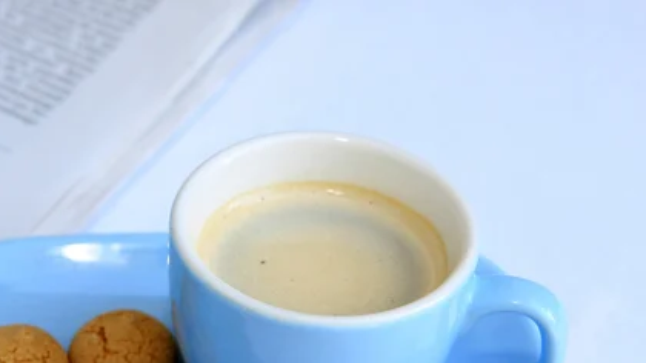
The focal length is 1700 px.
Give the depth of the light blue espresso cup at (339, 354) relative to the camera. [centimeters] A rough figure will do. Number only.
40
The spot at (209, 53) — depth, in centimeters? A rough figure will do. Number only.
59
Now find how far the cup rim at (320, 319) is from the light blue espresso cup at (339, 354). [centimeters] A rough figure will do. Number only.
1
Which is further off, the spot at (294, 242) or the spot at (222, 65)?
spot at (222, 65)
closer to camera: the cup rim at (320, 319) or the spot at (180, 143)?
cup rim at (320, 319)
I'd like to know the distance between the spot at (180, 143) and the spot at (222, 65). [centimeters] A rough figure will do. Number only.
4
How distant is the spot at (209, 53) from the spot at (294, 242), in centimeters? A rough figure will do. Number only.
16
